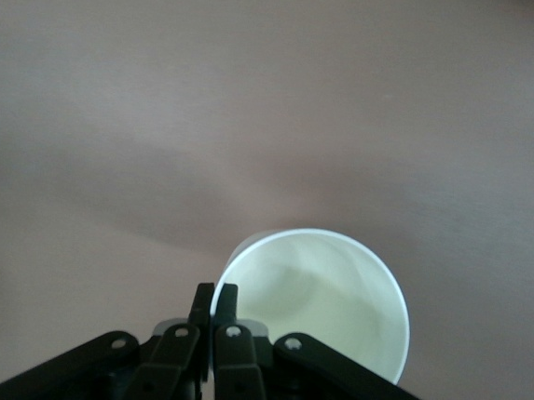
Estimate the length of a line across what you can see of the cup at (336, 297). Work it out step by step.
Physical size ≈ 8.1 cm
Edges: (228, 261), (408, 322)
Apparent size = √((408 − 228)² + (322 − 261)²) = 190 px
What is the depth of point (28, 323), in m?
0.33
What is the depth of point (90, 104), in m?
0.30
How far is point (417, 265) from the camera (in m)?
0.30
